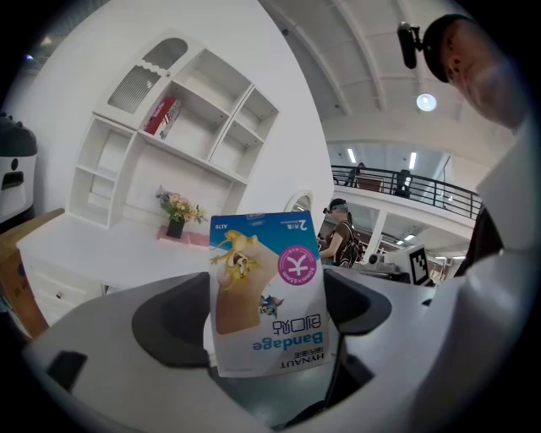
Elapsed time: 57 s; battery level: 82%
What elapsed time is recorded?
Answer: The recorded elapsed time is 57 seconds.
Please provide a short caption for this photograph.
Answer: A gripper holds a printed package in front of a white desk with shelves in a large indoor space.
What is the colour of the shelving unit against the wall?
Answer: White
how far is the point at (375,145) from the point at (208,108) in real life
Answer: 5.489 meters
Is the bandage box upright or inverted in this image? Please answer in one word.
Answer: Inverted
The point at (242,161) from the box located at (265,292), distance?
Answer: 1.027 meters
